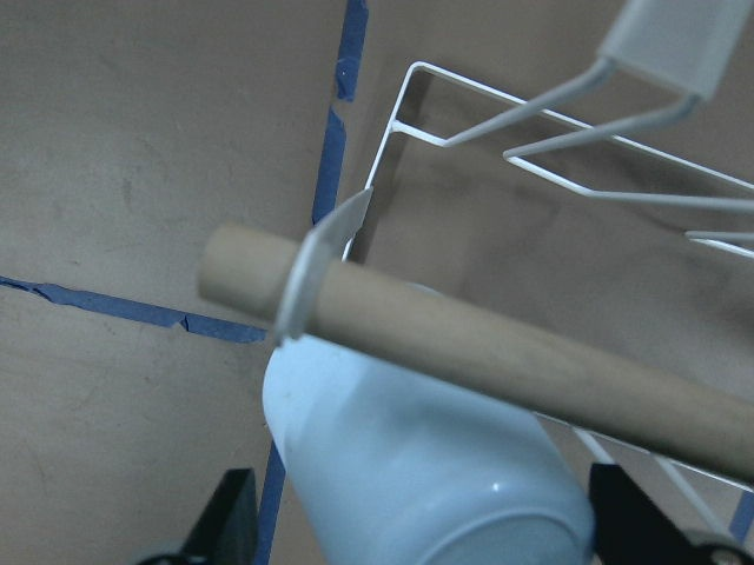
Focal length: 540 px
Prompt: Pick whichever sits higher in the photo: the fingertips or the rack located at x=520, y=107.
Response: The rack located at x=520, y=107

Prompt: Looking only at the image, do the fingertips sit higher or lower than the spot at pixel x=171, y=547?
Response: Higher

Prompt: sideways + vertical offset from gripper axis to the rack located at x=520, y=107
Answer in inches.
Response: Right by 1.9 inches / up by 5.0 inches

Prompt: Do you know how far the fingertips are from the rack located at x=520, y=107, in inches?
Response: Approx. 6.5 inches

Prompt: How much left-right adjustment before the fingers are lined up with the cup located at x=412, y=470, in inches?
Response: Left by 0.2 inches

